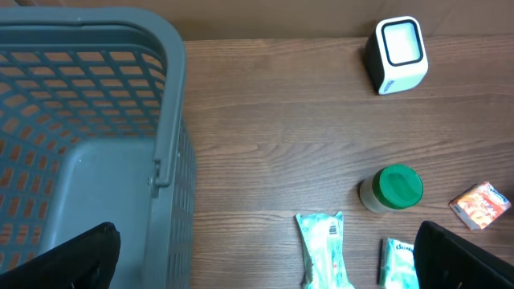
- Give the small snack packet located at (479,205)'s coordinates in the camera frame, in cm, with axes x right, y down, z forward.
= (37.1, 10.2, 43.4)
